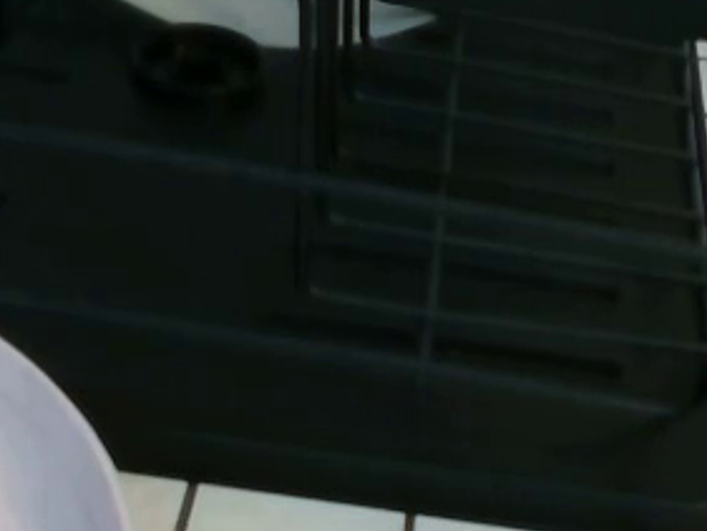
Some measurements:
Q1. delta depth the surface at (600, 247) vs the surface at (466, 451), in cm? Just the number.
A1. 6.2

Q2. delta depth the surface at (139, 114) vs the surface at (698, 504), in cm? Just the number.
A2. 10.5

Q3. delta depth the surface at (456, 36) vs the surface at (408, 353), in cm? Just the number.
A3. 11.9

